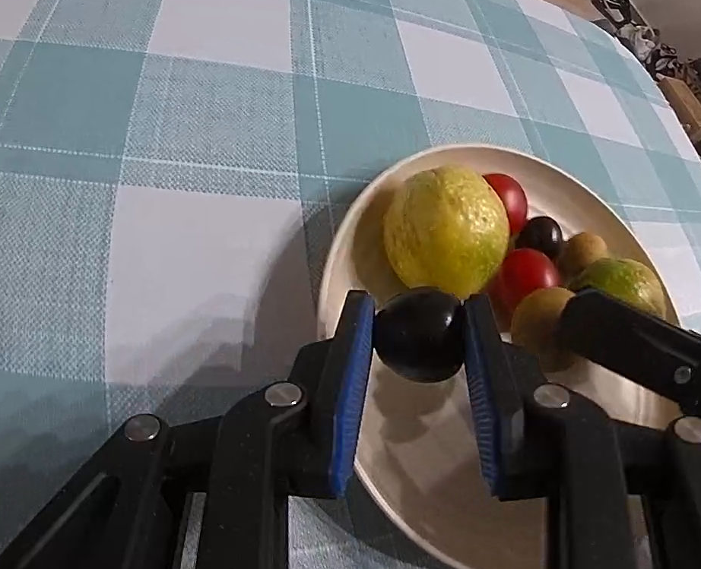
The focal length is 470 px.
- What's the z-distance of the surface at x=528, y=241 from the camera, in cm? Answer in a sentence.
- It's roughly 22.6 centimetres from the lens.
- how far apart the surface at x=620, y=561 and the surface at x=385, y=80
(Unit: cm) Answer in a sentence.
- That's roughly 28.0 centimetres.
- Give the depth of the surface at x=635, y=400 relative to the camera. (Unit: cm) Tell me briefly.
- Somewhere near 21.4 centimetres.
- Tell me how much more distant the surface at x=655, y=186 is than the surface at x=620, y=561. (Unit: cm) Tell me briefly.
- Roughly 30.2 centimetres farther from the camera.
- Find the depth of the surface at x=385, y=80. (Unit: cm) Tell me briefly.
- About 27.2 centimetres.
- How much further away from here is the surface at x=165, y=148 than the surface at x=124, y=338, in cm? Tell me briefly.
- Approximately 3.5 centimetres.
